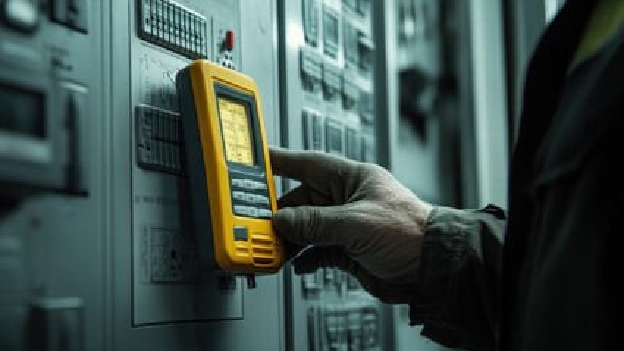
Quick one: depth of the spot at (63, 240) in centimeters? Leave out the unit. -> 94.7
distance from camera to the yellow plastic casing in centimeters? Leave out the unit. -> 105.1
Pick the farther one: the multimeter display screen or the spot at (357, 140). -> spot at (357, 140)
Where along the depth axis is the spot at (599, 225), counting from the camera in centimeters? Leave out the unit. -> 80.1
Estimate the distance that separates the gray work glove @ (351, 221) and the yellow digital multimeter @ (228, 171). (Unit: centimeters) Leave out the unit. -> 13.6
